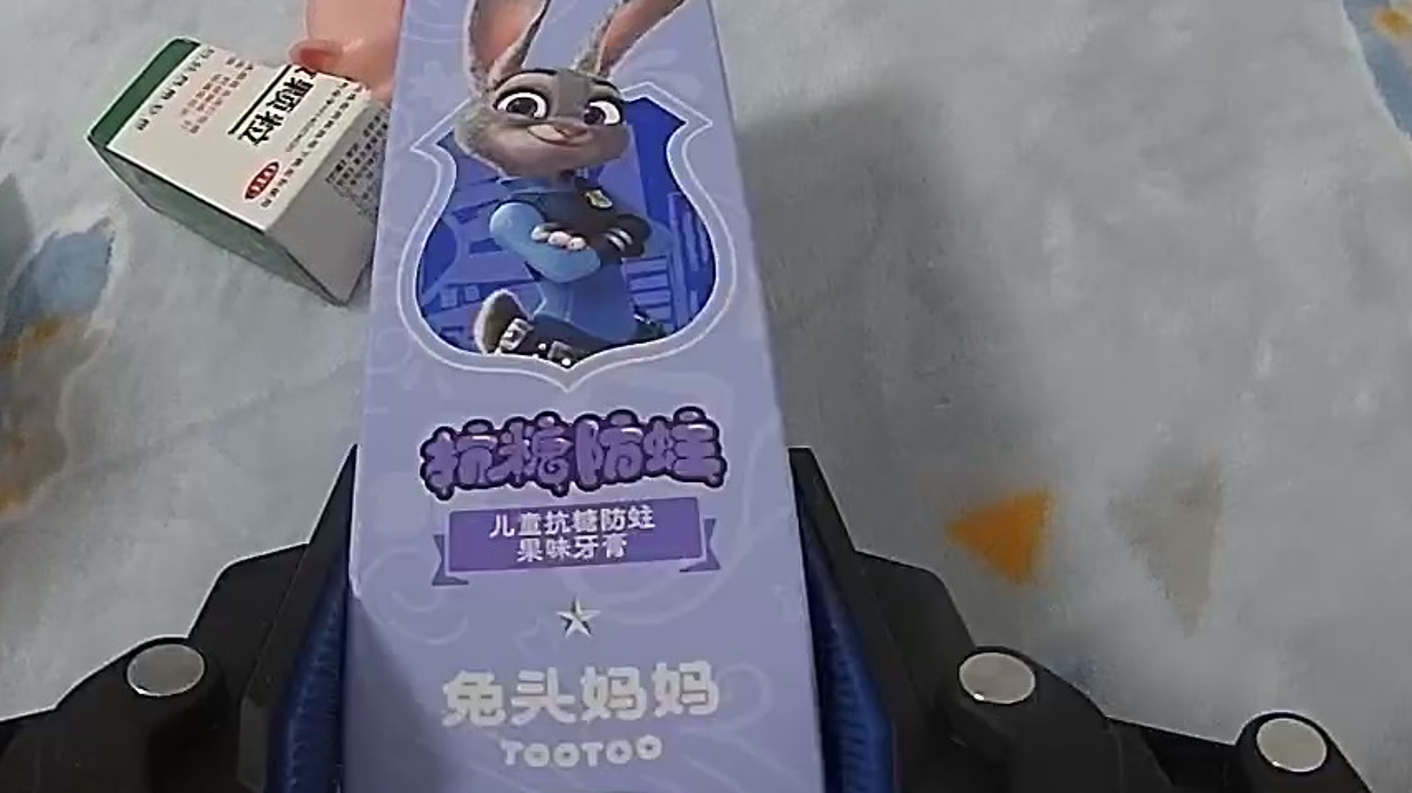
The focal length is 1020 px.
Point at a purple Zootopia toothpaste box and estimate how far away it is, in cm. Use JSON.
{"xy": [577, 676], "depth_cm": 8.7}
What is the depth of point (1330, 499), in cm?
12.3
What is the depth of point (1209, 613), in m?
0.124
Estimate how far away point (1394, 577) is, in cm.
11.3
